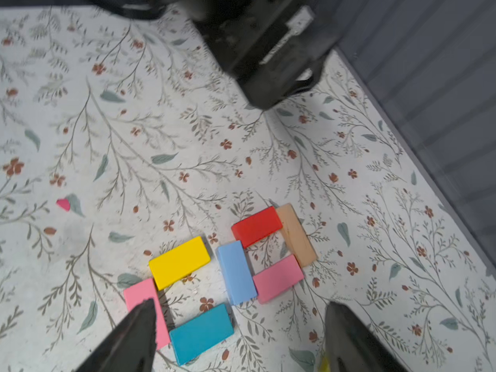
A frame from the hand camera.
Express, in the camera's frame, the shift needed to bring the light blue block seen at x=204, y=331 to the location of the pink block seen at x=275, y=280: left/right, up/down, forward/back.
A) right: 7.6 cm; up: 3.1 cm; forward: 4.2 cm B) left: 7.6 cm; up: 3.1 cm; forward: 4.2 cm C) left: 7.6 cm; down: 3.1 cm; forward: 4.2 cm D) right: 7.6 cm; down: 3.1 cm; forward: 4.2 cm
A) right: 7.6 cm; up: 3.1 cm; forward: 4.2 cm
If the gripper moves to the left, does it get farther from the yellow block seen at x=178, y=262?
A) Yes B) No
B) No
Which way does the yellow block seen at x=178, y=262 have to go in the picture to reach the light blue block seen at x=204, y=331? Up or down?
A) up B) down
B) down
